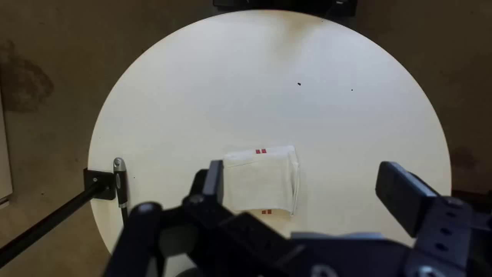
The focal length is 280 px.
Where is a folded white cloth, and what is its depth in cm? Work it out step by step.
Location: (258, 182)
Edges: (260, 209), (261, 149)
Span in the image = √((261 − 260)² + (209 − 149)²) = 60 px
Actual span ≈ 15.3 cm
Distance from the camera = focal length × actual span ÷ span in the image = 280 × 15.3 ÷ 60 = 71.4 cm
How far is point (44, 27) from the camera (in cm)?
139.2
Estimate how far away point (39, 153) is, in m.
1.56
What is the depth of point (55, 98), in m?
1.48
